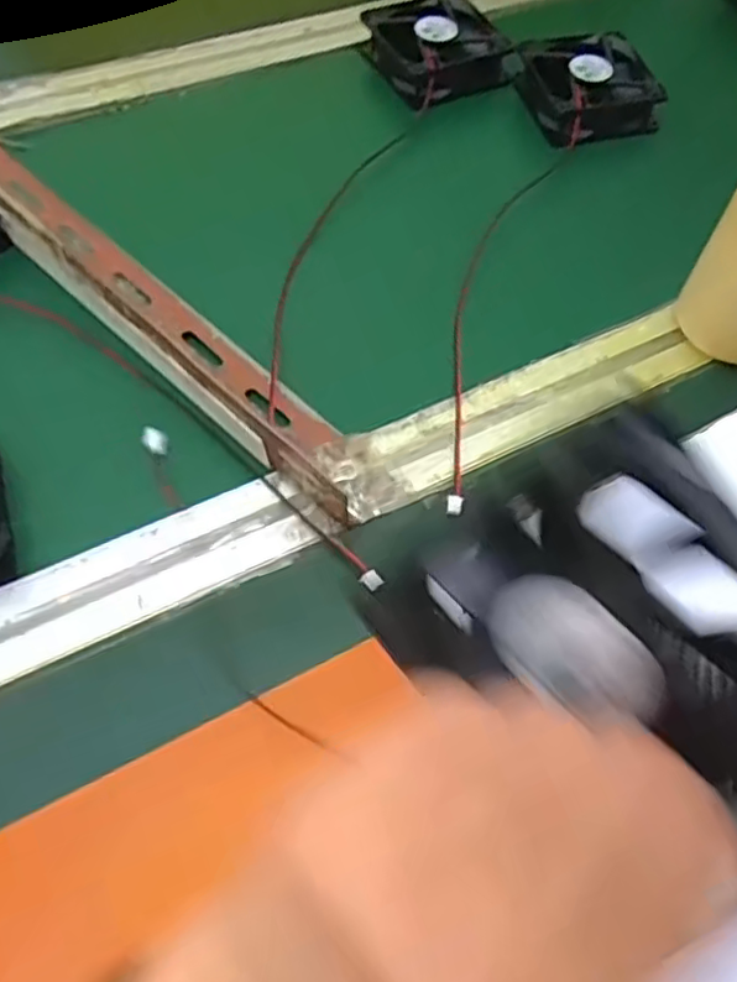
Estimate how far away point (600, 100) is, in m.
0.491
